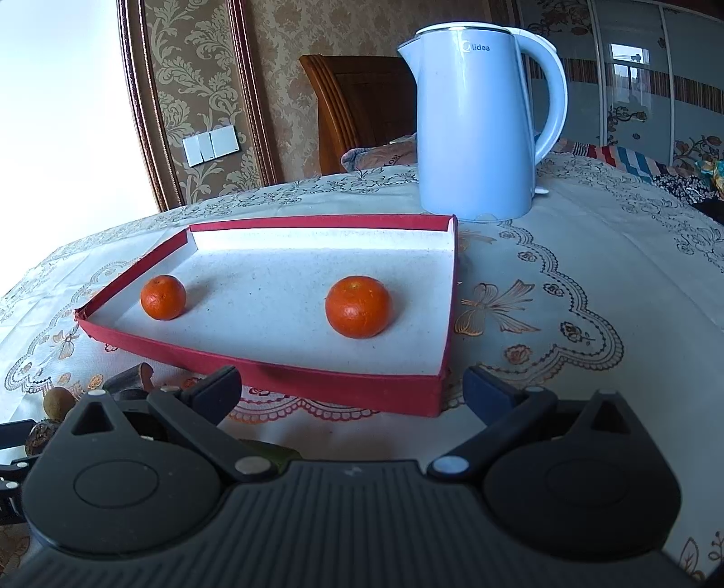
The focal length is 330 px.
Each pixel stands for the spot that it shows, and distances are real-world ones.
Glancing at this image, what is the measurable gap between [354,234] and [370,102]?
1.134 m

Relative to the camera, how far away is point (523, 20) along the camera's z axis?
2.306 meters

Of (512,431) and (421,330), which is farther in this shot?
(421,330)

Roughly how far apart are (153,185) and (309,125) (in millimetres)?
641

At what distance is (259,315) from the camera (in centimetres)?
26.2

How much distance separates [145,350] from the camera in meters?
0.216

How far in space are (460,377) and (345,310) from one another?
0.265 ft

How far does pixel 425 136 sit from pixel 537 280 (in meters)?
0.222

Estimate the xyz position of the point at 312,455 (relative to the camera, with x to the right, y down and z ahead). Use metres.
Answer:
(-0.020, 0.085, 0.154)

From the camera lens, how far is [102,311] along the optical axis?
10.74 inches

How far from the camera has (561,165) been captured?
0.546m

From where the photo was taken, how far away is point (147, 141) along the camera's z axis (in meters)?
0.766

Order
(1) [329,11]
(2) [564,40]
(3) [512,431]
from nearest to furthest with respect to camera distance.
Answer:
(3) [512,431] < (1) [329,11] < (2) [564,40]

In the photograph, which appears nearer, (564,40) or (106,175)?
(106,175)

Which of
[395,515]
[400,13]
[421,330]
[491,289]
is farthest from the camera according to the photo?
[400,13]

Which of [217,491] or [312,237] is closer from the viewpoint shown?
[217,491]

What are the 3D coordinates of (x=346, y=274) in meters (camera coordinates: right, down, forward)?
(-0.004, -0.010, 0.293)

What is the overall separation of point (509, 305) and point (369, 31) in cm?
155.7

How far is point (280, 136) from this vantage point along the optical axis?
3.694 ft

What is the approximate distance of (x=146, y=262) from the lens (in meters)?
0.332

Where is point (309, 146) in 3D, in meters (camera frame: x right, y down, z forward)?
(-0.163, -0.539, 1.222)

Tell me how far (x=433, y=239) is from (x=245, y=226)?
206mm

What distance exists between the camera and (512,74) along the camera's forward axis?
0.288 metres
